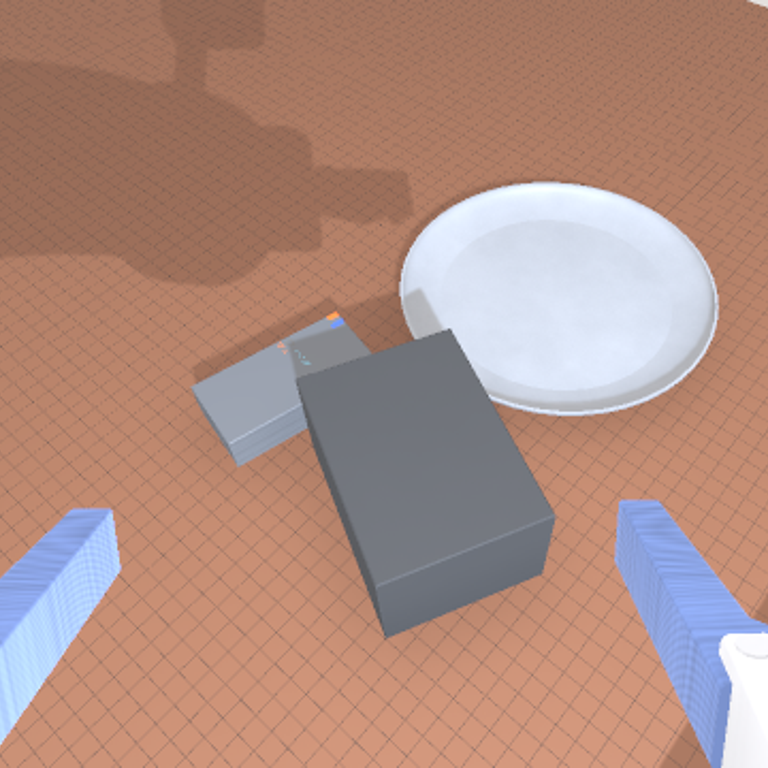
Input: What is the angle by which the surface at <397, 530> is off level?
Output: roughly 0°
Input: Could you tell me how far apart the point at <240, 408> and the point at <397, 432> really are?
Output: roughly 10.9 centimeters
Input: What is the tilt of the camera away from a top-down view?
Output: roughly 37°
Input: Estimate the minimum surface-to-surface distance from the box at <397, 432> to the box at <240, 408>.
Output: roughly 1.3 centimeters
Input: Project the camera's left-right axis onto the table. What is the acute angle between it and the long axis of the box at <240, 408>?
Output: roughly 33°
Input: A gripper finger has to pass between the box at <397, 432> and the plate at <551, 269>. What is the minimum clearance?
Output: roughly 0.5 centimeters
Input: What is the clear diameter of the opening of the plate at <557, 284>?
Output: roughly 19.8 centimeters
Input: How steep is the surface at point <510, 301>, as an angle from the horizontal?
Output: roughly 0°
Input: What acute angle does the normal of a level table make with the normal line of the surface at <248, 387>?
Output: roughly 0°
